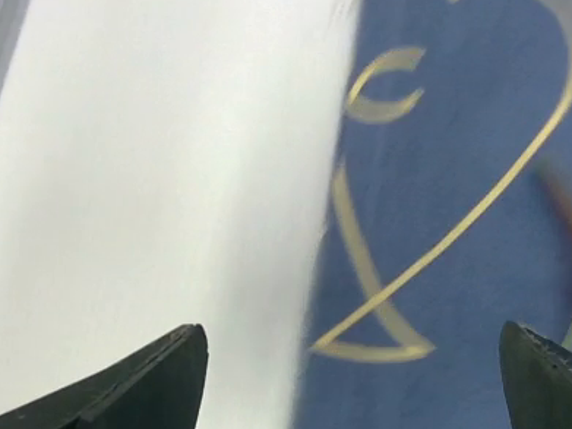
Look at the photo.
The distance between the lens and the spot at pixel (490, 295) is 0.236 metres.
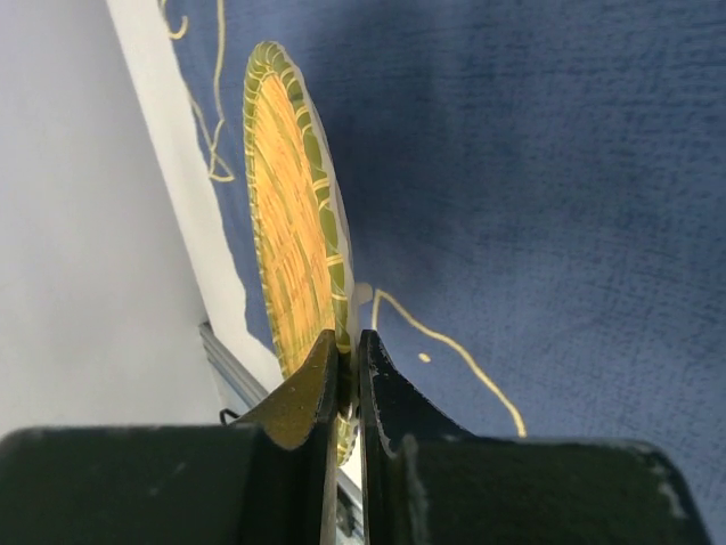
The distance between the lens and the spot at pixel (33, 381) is 0.613 metres.
